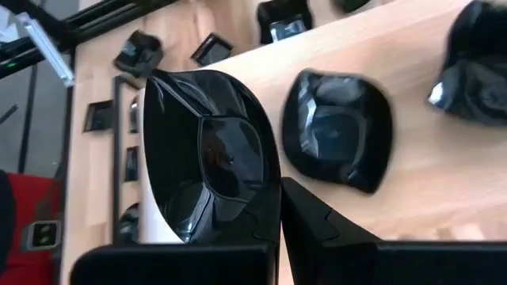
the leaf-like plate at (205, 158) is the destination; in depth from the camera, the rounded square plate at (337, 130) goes closer
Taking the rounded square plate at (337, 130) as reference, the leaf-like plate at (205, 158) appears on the left side in the photo.
